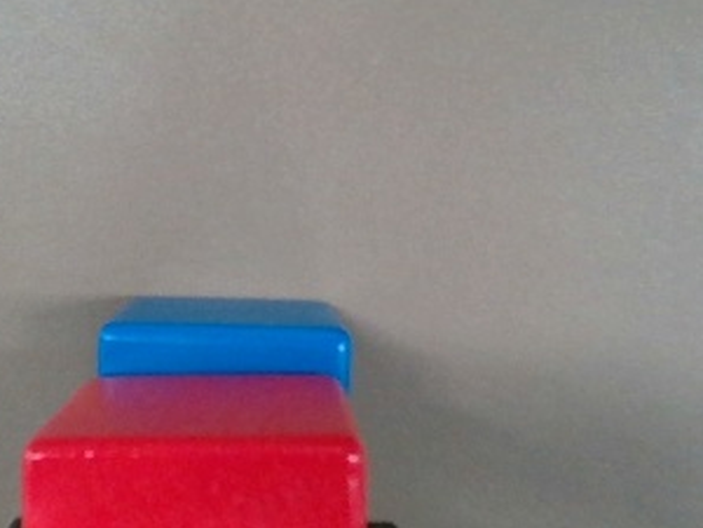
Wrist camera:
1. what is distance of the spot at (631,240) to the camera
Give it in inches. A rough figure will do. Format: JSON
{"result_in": 9}
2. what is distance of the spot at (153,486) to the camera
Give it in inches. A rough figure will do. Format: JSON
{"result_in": 5}
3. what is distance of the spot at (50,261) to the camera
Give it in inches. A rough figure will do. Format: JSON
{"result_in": 8}
